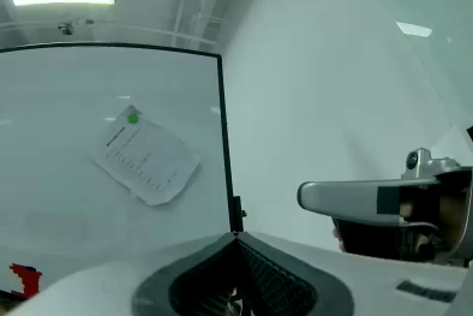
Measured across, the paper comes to 214 mm.
